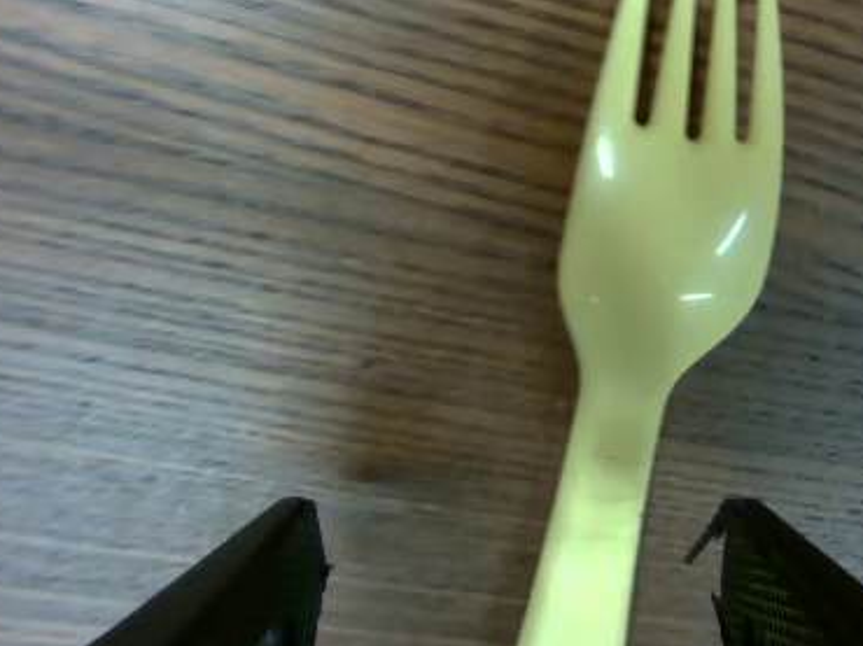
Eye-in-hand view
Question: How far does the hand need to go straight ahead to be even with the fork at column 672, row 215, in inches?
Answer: 0.5 inches

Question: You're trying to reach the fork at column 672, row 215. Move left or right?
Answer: Right

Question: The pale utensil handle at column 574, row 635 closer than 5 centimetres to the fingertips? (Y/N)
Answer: Y

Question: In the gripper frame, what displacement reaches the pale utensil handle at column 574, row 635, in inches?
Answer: Right: 0.3 inches / down: 1.2 inches / forward: 0.4 inches

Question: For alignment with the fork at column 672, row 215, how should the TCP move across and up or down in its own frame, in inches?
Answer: Right: 0.7 inches / up: 1.5 inches

